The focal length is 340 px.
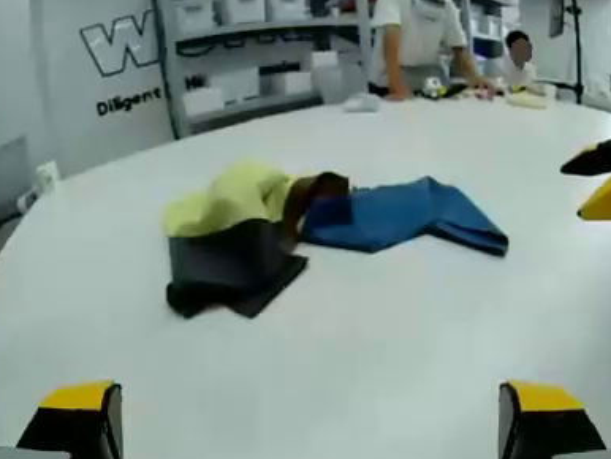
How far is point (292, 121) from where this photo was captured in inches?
40.43

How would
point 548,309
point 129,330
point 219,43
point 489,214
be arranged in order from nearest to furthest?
1. point 548,309
2. point 129,330
3. point 489,214
4. point 219,43

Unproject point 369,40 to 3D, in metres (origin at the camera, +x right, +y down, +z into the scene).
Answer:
(0.482, -1.463, 2.270)

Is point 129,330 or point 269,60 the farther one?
point 269,60

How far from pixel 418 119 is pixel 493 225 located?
0.649 metres

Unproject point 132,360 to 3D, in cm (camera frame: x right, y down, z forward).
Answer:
(-13.6, 10.0, 22.3)

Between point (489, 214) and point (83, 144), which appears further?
point (83, 144)

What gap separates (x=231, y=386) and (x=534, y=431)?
183 mm

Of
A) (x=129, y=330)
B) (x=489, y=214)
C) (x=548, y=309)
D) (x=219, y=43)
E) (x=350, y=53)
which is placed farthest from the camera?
(x=350, y=53)

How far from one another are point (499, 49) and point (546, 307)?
467.3 centimetres

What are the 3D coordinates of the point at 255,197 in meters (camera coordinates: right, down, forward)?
(-0.046, -0.030, 0.307)

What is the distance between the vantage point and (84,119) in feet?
6.723

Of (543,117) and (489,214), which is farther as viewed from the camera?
(543,117)

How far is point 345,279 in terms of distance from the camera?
0.954 feet

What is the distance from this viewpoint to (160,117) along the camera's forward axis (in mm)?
2385

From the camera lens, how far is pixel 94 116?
208.8 cm

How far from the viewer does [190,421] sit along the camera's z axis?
0.175m

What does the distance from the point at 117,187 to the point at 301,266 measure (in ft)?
1.772

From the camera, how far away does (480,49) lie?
3.334 metres

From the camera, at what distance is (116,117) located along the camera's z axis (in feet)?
7.195

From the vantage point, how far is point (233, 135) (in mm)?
931

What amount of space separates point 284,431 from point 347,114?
3.273 feet

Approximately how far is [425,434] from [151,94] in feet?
9.008
